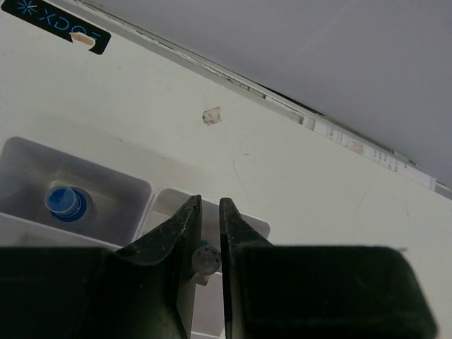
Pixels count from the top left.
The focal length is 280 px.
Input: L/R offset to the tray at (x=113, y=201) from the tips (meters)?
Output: 0.111 m to the left, more or less.
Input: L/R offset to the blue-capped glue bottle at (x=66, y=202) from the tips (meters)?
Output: 0.091 m to the left, more or less.
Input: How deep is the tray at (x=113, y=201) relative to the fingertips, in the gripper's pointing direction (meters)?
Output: It's 0.082 m.
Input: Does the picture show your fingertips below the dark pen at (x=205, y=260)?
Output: No.
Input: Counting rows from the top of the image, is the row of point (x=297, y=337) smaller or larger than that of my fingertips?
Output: The row number is larger for point (x=297, y=337).
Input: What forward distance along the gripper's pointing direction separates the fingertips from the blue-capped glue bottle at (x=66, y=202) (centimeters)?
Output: 1.1 cm in the pointing direction.
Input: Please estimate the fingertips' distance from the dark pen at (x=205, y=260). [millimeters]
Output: Distance is 48 mm.
